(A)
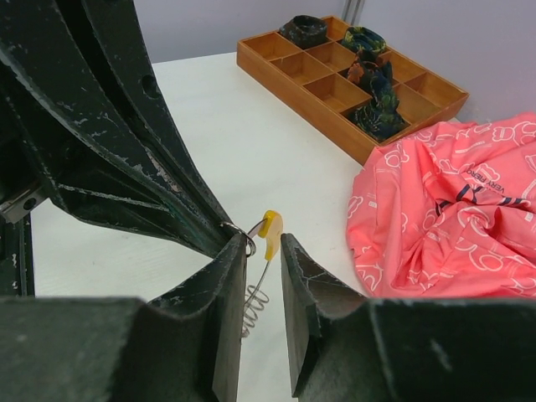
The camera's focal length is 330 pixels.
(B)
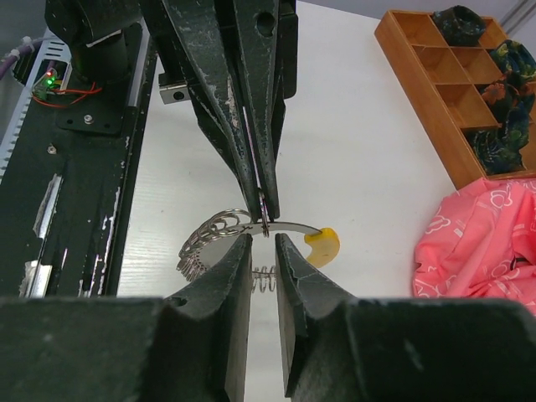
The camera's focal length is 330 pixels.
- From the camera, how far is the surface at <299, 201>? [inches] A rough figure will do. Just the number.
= 16
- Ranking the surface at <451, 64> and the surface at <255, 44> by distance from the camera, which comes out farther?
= surface at <451, 64>
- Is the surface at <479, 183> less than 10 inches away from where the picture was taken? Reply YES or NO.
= NO
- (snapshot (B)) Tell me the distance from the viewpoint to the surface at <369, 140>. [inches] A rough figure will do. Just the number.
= 19
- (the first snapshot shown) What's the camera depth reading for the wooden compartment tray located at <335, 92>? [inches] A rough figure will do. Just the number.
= 23
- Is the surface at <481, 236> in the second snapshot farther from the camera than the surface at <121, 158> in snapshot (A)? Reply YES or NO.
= YES
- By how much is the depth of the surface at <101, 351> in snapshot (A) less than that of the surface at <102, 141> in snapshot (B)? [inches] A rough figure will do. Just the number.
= 14
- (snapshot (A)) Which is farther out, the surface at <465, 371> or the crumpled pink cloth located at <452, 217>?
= crumpled pink cloth located at <452, 217>
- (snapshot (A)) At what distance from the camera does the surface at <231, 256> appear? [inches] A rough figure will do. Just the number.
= 4
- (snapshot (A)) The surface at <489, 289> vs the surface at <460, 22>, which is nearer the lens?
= surface at <489, 289>
